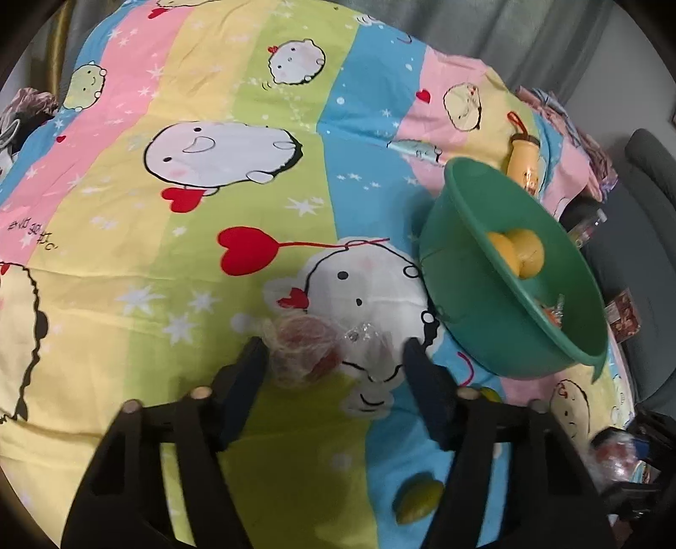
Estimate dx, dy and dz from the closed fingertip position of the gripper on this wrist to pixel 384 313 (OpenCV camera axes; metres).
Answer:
(0.029, -0.011, 0.032)

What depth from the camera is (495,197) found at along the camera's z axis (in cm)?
23.0

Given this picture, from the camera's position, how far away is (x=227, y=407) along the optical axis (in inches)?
2.66

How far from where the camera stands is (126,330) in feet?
0.332

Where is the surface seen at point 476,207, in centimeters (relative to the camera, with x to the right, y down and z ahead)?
(14.3, -7.1, 23.6)

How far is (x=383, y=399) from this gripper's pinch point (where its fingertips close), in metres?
0.040

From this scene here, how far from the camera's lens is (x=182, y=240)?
0.145 metres

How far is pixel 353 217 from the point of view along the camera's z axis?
0.210m

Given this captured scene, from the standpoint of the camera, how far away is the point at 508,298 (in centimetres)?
11.3

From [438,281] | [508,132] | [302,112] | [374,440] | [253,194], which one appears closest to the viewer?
[374,440]

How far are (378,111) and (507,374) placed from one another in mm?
372

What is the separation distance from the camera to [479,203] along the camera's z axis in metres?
0.234

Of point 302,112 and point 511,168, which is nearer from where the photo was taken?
point 302,112

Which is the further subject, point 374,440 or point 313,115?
point 313,115

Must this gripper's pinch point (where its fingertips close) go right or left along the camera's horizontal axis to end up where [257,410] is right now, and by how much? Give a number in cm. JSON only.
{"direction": "left", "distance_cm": 3.8}

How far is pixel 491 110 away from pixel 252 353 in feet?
1.741

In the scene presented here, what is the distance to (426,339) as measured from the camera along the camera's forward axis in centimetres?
15.9

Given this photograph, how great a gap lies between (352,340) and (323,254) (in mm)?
63

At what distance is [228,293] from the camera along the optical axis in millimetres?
136

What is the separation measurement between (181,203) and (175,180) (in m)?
0.034

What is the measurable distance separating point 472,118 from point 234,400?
0.490 metres

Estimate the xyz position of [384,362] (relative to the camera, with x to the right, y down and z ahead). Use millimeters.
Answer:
(26, 50, 142)

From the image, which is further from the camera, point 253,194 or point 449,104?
point 449,104

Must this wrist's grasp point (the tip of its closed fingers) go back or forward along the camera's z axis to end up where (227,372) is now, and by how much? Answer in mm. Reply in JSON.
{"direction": "back", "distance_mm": 49}

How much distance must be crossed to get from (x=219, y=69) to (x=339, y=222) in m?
0.285

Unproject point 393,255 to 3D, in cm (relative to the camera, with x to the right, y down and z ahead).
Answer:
(4.2, -1.6, 19.7)

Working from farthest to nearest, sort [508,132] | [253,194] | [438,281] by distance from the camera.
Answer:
1. [508,132]
2. [253,194]
3. [438,281]
